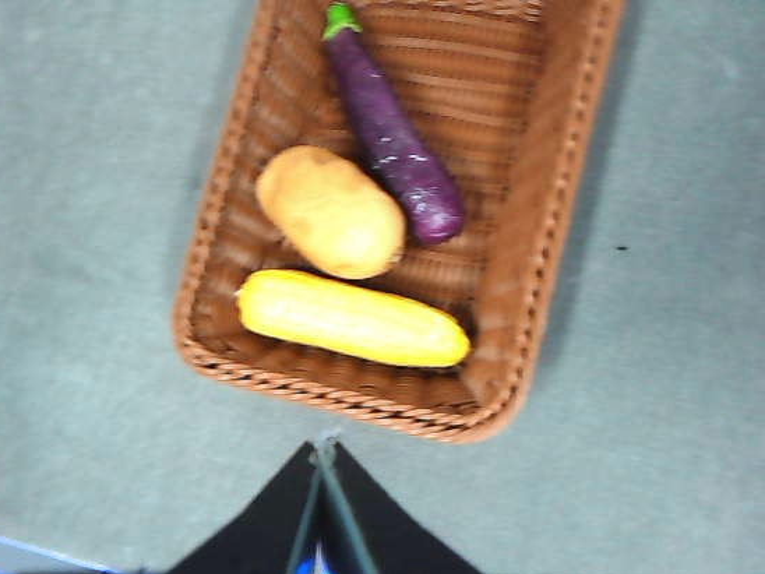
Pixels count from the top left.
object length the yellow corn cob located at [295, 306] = 13.1 cm
